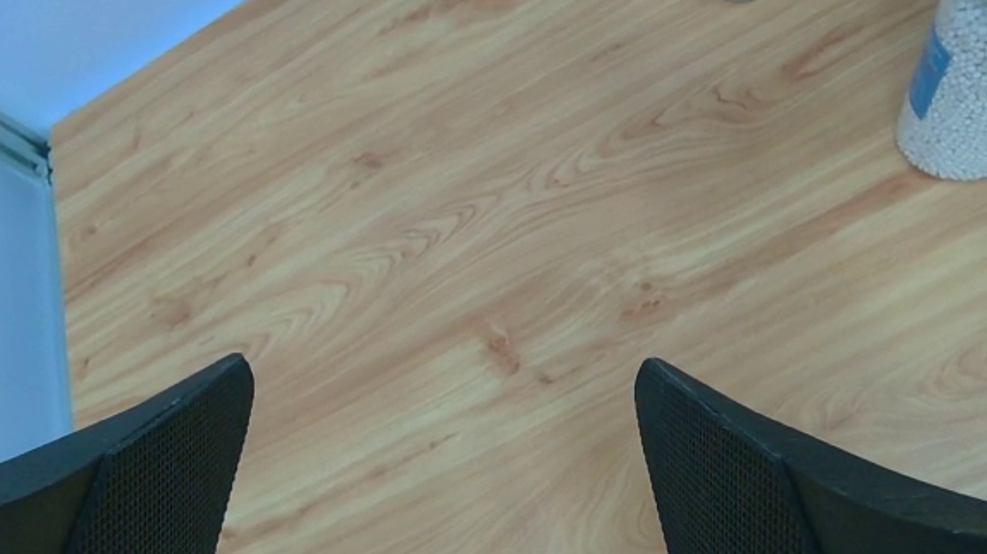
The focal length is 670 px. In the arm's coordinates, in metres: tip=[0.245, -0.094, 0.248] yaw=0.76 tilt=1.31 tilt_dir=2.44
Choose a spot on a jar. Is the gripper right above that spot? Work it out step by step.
Jar: at (943, 119)
Spot straight below the gripper: (613, 494)
Gap right in the picture ≈ 0.178 m
Gap up in the picture ≈ 0.157 m
Picture right, in the arm's axes = (cos(yaw), sin(yaw)) = (cos(0.76), sin(0.76)) = (0.725, 0.689)
Picture up, in the arm's axes = (-sin(yaw), cos(yaw)) = (-0.689, 0.725)
Move = gap right * picture right + gap up * picture up = 0.178 * (0.725, 0.689) + 0.157 * (-0.689, 0.725) = (0.021, 0.236) m
New position = tip + move = (0.245, -0.094) + (0.021, 0.236) = (0.266, 0.142) m
Distance to move = sqrt(0.021^2 + 0.236^2) = 0.237 m
Lined up (within 0.02 m)? 0.237 >= 0.02, so no
